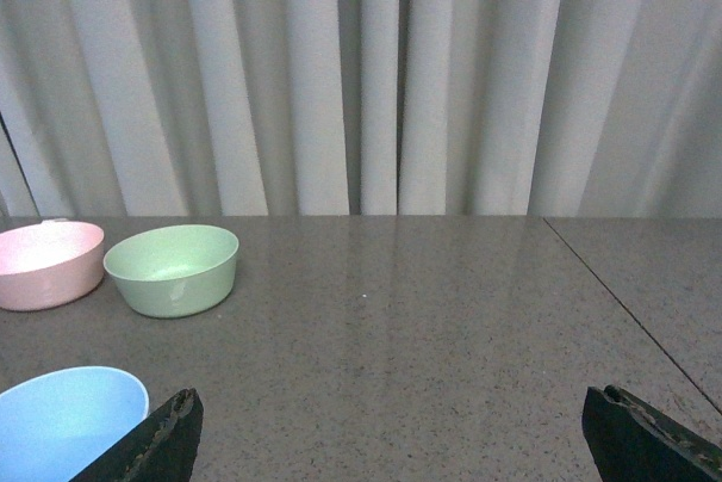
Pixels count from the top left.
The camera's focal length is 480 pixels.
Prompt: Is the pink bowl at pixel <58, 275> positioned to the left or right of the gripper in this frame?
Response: left

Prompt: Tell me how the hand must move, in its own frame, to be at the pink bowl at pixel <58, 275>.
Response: left by 25.8 cm, down by 12.6 cm, forward by 29.1 cm

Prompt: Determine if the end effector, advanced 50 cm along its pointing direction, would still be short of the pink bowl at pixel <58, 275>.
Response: no

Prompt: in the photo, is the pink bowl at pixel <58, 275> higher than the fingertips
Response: yes

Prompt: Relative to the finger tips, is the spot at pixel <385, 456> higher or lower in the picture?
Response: lower

